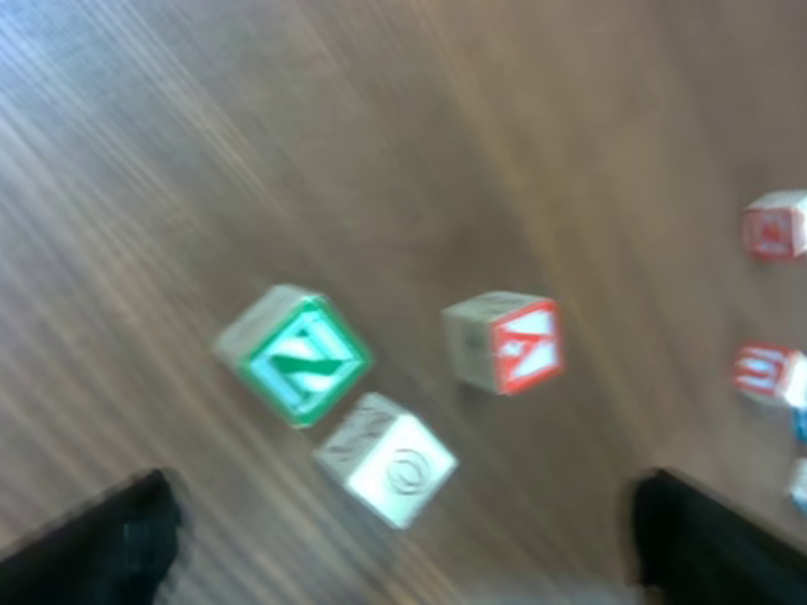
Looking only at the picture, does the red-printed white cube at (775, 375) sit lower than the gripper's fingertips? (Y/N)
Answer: N
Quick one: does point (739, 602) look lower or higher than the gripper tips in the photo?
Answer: lower
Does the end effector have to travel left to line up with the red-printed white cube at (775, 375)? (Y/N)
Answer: N
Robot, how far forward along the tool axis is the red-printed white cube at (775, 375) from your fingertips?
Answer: 19.9 centimeters
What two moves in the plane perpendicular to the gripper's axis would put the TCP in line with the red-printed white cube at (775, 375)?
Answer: right by 21.5 centimeters / down by 10.7 centimeters
